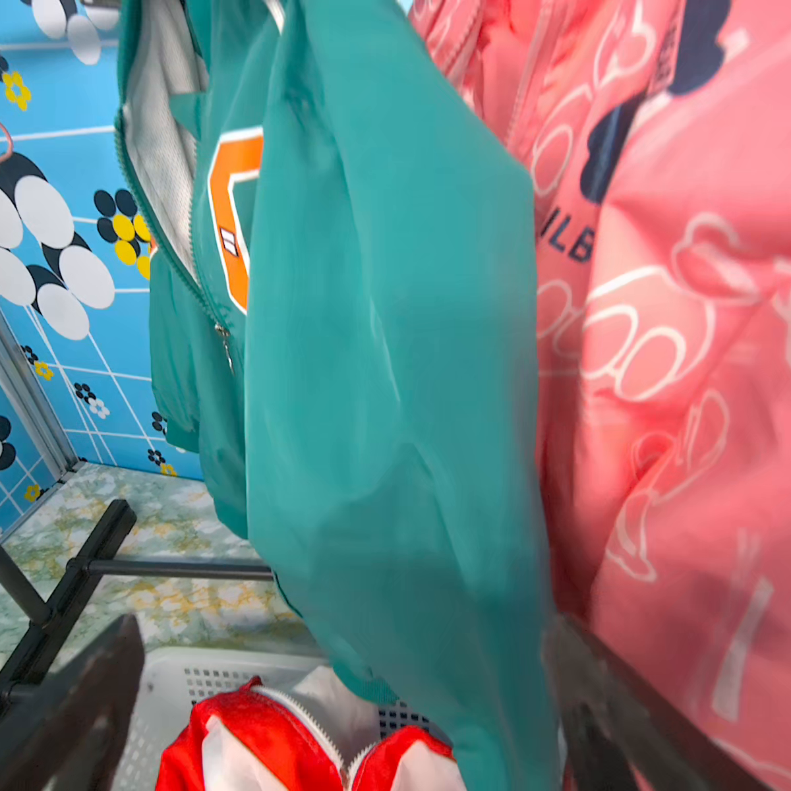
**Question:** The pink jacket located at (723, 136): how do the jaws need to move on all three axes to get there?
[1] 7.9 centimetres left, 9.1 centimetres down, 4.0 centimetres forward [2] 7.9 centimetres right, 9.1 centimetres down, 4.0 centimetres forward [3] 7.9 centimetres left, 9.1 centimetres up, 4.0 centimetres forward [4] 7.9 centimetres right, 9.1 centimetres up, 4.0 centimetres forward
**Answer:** 4

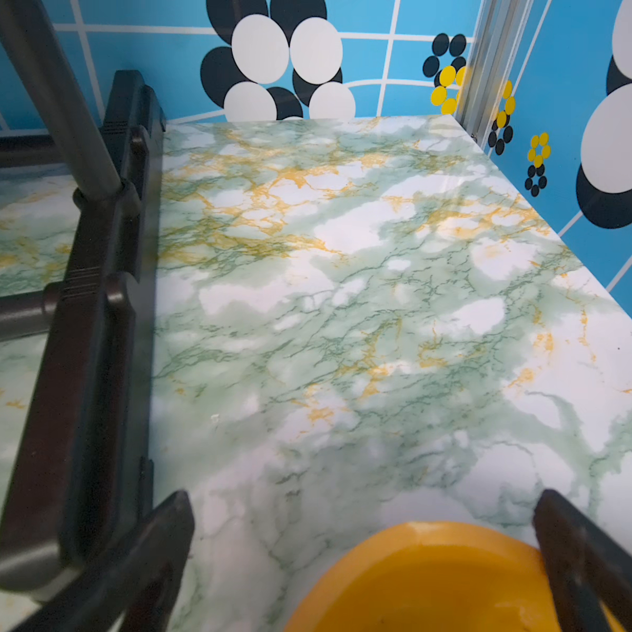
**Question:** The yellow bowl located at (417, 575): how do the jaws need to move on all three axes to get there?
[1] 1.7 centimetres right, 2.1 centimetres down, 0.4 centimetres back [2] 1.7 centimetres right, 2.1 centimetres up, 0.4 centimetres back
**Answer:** 1

